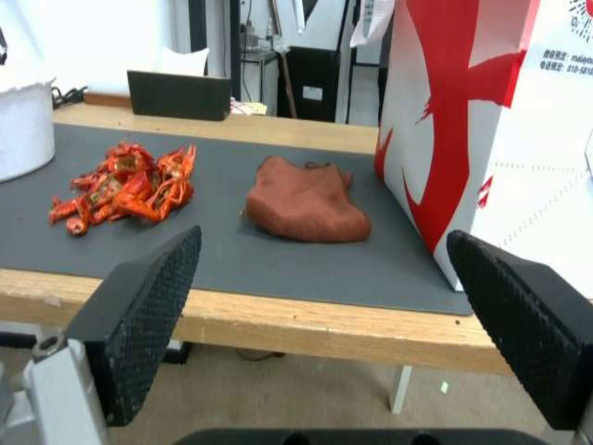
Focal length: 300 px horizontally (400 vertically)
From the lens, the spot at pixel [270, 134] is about 0.707 m away.
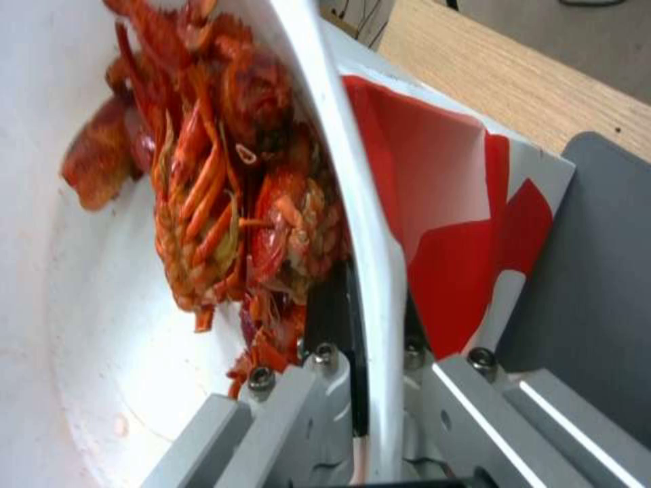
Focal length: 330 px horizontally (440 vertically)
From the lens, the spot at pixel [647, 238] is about 0.259 m away.
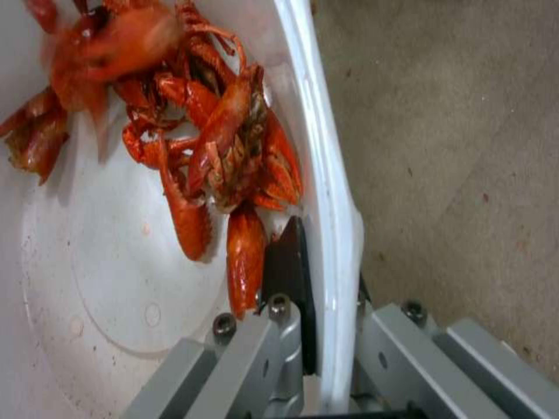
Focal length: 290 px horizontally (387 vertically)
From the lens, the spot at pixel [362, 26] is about 0.652 m away.
